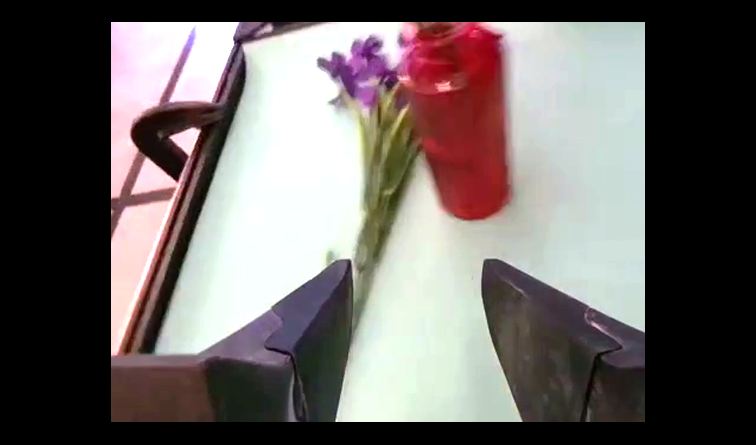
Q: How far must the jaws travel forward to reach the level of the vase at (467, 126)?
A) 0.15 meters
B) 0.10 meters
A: B
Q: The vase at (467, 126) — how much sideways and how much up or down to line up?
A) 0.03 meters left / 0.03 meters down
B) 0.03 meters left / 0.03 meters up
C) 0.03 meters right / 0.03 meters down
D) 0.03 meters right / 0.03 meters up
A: D
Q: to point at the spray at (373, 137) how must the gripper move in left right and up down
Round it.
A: 0.02 meters left / 0.01 meters up
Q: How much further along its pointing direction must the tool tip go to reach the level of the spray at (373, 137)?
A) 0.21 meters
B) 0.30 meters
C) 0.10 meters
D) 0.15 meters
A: A
